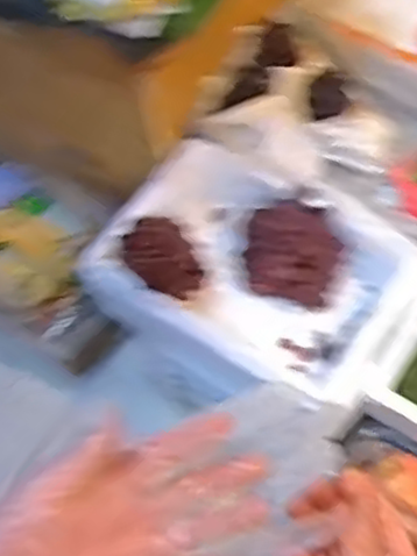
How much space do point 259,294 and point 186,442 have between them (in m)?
1.003

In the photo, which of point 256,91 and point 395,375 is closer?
point 395,375

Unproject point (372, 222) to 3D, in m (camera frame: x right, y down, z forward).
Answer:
(0.288, -0.097, 1.440)

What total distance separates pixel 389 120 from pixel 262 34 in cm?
30.7

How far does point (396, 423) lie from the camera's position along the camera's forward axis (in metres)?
1.316

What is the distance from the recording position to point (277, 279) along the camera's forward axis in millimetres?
1433

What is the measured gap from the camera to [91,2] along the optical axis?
1.126m

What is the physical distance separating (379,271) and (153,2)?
605 millimetres

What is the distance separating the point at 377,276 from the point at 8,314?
0.792 metres

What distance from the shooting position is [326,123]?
62.40 inches

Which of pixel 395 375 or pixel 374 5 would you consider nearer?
pixel 395 375

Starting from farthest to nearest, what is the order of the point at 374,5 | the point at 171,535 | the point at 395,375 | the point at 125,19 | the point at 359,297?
the point at 374,5 → the point at 359,297 → the point at 395,375 → the point at 125,19 → the point at 171,535

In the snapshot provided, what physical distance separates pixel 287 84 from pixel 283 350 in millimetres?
509

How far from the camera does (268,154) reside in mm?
1556

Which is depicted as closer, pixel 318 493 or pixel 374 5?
pixel 318 493

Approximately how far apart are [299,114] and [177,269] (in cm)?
40.6

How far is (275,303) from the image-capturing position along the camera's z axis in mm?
1480

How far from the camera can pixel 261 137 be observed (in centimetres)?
158.1

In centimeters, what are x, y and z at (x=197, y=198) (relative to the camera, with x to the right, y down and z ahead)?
(-2.0, -14.6, 151.4)

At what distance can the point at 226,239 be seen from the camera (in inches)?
60.04

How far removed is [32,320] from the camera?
69.68 inches

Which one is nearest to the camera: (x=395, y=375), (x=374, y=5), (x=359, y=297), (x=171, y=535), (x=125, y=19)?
(x=171, y=535)

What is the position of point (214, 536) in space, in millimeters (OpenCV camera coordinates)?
(4, 150, 481)
